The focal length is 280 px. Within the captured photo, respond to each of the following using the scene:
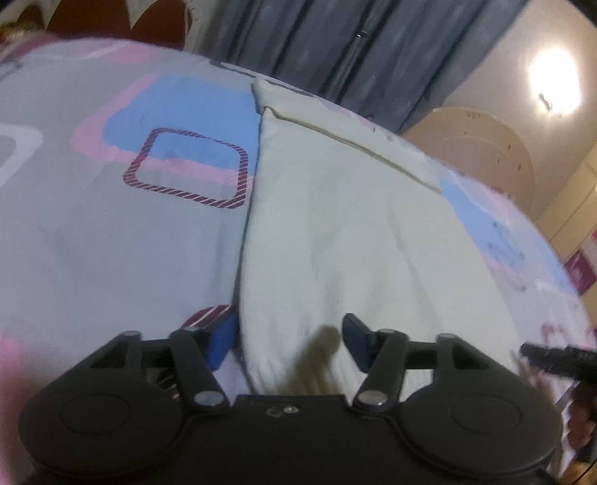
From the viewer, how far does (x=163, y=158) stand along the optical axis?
211 mm

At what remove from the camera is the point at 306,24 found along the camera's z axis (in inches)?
38.57

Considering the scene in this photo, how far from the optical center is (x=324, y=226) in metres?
0.24

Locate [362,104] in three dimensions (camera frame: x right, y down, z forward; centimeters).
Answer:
(36.6, -80.1, 127.5)

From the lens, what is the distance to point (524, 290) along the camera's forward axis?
1.268ft

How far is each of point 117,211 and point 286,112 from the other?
313 mm

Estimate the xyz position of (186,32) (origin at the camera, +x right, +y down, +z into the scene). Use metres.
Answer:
(-0.511, -1.085, 0.942)

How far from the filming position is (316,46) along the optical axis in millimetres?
1081

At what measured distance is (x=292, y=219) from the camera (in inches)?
8.89

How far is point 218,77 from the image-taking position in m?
0.41

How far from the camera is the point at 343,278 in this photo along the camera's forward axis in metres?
0.21

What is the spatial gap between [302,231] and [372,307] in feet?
0.27

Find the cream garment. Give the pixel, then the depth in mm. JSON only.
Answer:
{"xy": [347, 231], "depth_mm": 249}

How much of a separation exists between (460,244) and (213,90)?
17.17 inches

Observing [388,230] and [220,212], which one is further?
[388,230]

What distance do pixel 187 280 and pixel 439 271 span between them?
10.19 inches
